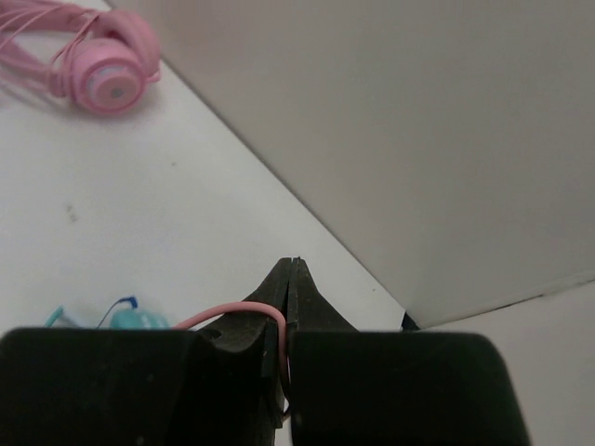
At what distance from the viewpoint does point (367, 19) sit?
1.504ft

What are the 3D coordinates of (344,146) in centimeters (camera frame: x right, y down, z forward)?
(6.3, -12.0, 59.0)

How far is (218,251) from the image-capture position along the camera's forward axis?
1.841 ft

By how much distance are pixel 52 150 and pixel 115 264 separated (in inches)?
6.80

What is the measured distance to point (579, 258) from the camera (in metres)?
0.53

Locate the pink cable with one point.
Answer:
(245, 306)

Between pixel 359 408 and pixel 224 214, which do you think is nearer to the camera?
pixel 359 408

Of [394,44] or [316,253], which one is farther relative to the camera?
[316,253]

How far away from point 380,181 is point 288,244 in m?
0.19

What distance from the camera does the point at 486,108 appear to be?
0.46 metres

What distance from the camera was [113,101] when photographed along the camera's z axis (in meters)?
0.51

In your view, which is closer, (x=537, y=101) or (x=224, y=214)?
(x=537, y=101)

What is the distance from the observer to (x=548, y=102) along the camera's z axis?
0.43m

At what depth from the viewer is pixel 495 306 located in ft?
2.15

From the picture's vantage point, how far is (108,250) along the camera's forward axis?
46.5 cm

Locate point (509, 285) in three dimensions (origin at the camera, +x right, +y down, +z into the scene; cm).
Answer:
(34.6, 11.1, 61.3)

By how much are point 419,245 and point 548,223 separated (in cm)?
20.1

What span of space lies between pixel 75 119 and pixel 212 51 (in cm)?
23.2
